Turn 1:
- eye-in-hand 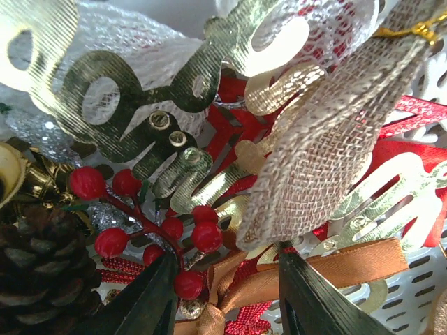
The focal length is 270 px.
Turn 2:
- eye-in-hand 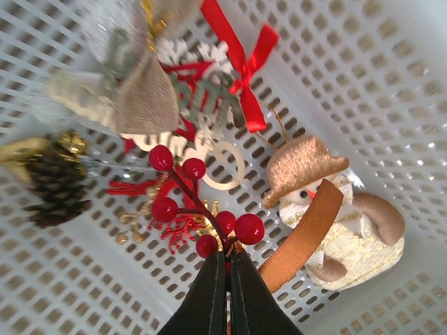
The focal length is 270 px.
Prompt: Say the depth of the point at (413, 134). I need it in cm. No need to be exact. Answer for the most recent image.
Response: I'd estimate 14 centimetres.

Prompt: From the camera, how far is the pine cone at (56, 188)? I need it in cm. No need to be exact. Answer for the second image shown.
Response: It's 18 centimetres away.

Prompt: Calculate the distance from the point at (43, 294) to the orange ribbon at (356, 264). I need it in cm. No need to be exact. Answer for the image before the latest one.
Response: Estimated: 9 centimetres.

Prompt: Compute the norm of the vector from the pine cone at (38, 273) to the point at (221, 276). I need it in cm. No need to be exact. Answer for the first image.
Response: 5 centimetres

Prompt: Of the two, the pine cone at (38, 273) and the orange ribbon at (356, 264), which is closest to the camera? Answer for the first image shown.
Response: The closer one is the pine cone.

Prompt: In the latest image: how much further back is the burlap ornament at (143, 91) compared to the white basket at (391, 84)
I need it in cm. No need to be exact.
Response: 5 centimetres behind.

